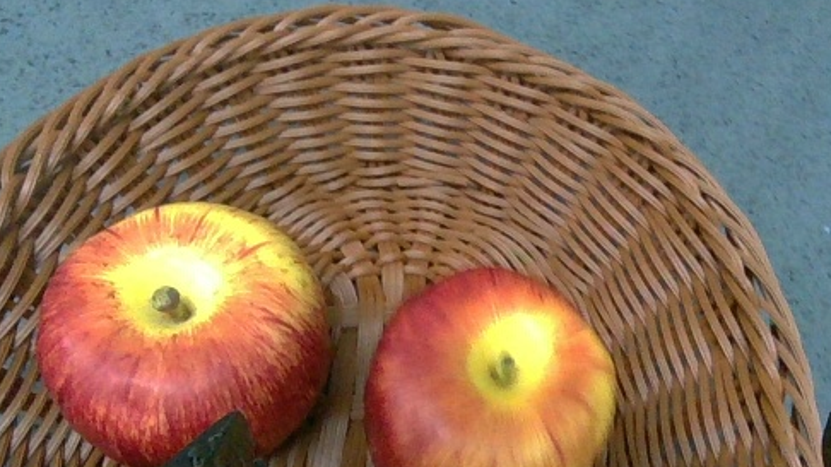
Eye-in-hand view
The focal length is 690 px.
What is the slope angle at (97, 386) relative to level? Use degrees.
32 degrees

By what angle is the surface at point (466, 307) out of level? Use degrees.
10 degrees

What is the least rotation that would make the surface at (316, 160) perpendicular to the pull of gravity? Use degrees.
67 degrees

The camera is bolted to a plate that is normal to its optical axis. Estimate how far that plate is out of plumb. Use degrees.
57 degrees

